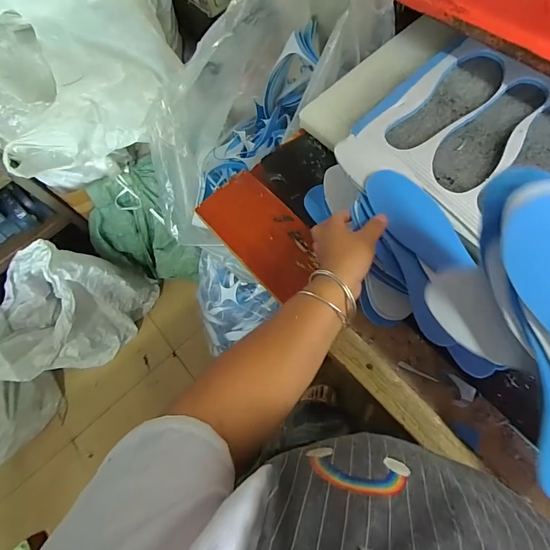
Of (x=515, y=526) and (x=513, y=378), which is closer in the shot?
(x=515, y=526)

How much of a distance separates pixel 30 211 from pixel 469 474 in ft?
5.019

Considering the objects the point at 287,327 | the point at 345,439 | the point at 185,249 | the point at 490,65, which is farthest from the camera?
the point at 185,249

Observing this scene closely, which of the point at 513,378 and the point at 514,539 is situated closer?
the point at 514,539

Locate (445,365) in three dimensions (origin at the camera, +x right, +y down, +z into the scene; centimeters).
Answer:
(21.6, 11.0, 47.2)

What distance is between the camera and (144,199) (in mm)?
1250

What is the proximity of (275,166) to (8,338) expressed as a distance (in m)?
1.198

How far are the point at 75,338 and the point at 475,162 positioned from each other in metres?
1.438

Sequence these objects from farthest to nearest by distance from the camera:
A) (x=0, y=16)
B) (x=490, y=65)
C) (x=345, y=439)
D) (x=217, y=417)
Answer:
(x=0, y=16) → (x=490, y=65) → (x=217, y=417) → (x=345, y=439)

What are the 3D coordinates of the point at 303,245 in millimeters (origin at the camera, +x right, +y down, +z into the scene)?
(44, -48, 553)

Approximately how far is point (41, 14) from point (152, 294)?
104.4 centimetres

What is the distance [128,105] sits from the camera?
38.74 inches

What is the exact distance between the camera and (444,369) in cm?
47.2

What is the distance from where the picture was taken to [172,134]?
0.611 metres

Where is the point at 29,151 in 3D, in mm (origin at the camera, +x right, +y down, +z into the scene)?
(-684, -351, 1010)

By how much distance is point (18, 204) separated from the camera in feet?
4.309

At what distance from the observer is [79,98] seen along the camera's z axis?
0.930m

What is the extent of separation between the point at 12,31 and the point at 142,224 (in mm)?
654

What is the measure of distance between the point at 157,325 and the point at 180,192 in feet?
3.490

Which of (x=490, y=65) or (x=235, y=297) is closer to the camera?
(x=490, y=65)

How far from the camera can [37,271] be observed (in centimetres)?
120.1

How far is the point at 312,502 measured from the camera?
0.218 m

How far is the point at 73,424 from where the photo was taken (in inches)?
59.63
